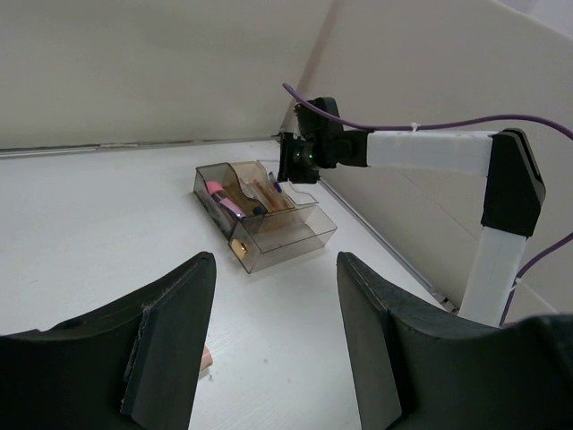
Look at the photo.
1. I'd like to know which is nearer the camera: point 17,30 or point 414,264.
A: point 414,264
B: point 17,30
B
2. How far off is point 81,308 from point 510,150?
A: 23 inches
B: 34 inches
A
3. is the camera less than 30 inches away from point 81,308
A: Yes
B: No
A
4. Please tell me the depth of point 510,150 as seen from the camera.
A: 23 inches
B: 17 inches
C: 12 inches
B
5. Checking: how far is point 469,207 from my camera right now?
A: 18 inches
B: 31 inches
B
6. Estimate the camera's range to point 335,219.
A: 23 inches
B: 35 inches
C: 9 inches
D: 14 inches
B
